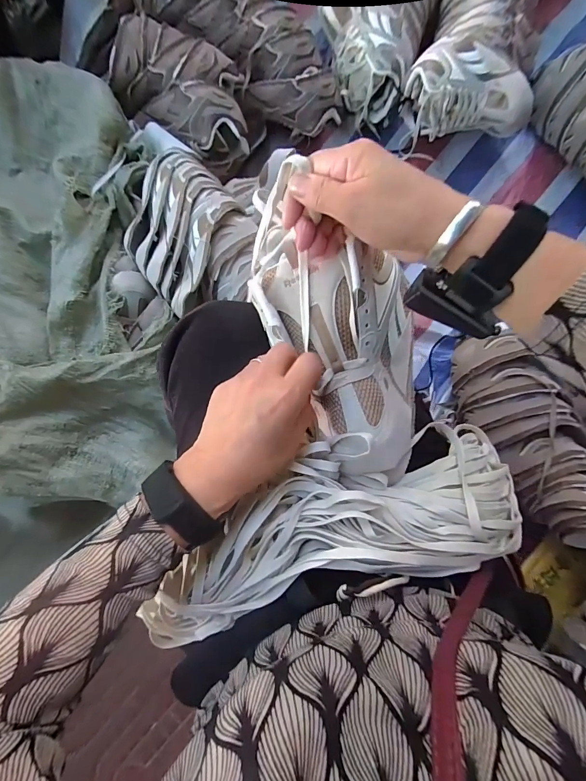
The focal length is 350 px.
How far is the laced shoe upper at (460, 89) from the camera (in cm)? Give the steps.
Edge pixels: (403, 93), (532, 93)
Physical size ≈ 25.5 cm
Size in the image = 532 - 403 = 129 px
Depth = focal length × physical size / size in the image = 350 × 25.5 / 129 = 69.2 cm
